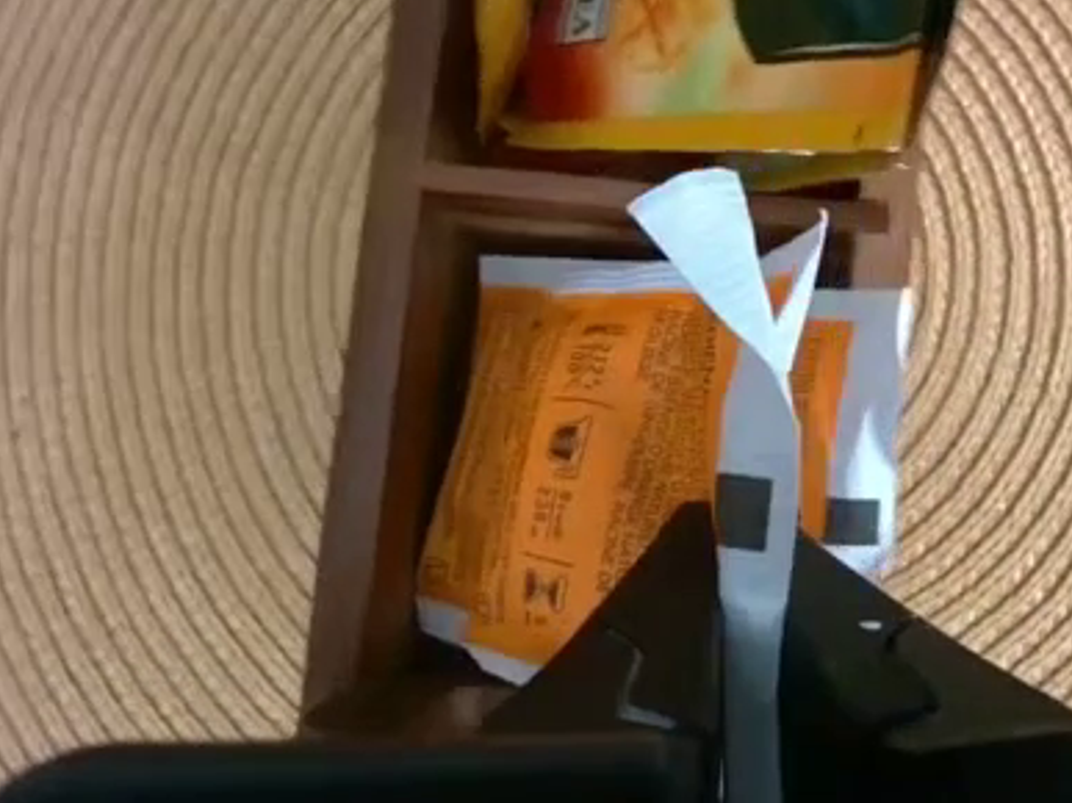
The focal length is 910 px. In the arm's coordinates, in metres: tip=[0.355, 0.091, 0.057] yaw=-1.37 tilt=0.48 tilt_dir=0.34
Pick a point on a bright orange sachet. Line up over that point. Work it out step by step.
Bright orange sachet: pixel (602, 461)
Where the gripper would land: (737, 542)
Error right in the image: about -0.019 m
Error up in the image: about 0.013 m
Image right, in the arm's axes = (cos(yaw), sin(yaw)) = (cos(-1.37), sin(-1.37)) = (0.199, -0.980)
Image up, in the arm's axes = (-sin(yaw), cos(yaw)) = (0.980, 0.199)
Move = error right * image right + error up * image up = -0.019 * (0.199, -0.980) + 0.013 * (0.980, 0.199) = (0.009, 0.021) m
Goal = tip + move = (0.355, 0.091) + (0.009, 0.021) = (0.364, 0.112) m
Length of the move = sqrt(0.009^2 + 0.021^2) = 0.023 m
Already lined up (within 0.02 m)? 0.023 >= 0.02, so no
